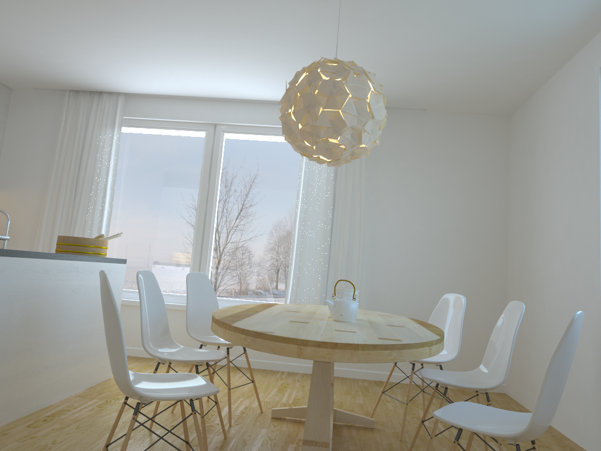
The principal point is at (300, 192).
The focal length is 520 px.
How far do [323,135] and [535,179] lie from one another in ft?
8.32

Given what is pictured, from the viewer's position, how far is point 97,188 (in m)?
5.42

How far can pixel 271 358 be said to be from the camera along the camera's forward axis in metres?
5.10

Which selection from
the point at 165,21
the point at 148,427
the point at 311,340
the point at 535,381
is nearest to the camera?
the point at 311,340

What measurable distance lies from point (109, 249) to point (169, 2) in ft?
9.67

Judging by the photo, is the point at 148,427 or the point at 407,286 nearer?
the point at 148,427

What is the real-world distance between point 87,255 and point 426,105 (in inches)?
134

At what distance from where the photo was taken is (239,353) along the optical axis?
5.13m

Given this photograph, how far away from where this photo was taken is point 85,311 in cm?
367

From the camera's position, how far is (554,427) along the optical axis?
3.75 meters

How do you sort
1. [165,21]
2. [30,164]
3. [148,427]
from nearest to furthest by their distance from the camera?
1. [148,427]
2. [165,21]
3. [30,164]

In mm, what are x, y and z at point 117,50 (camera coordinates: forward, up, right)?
(4455, 1216, -1573)

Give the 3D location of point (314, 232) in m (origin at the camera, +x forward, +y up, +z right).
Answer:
(5.17, -0.40, 0.14)

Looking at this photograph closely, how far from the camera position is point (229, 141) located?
559 cm

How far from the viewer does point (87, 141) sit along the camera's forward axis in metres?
5.52

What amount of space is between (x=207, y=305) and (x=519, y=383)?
2.83m

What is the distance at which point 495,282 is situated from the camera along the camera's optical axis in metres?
5.05

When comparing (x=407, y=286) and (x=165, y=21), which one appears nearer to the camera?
(x=165, y=21)

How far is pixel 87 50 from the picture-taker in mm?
4498

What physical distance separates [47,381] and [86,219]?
2384 mm

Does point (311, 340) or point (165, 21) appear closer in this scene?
point (311, 340)

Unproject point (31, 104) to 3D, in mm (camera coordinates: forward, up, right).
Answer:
(5730, 975, -2969)

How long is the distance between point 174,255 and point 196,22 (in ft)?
8.43
